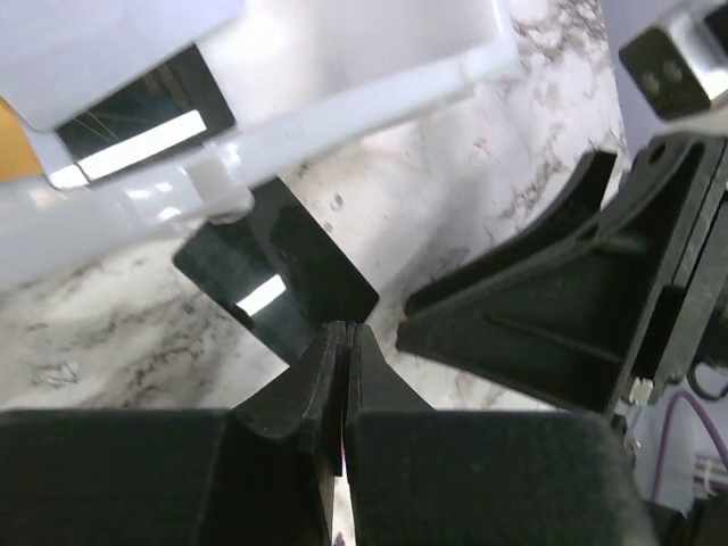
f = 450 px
Along the camera's viewing axis, pixel (347,391) is 92 mm out.
The depth of pixel (271,44) is 177 mm.
The depth of pixel (497,124) is 291 mm.
Of pixel (292,245) and pixel (215,466), nearest the camera position is pixel (215,466).
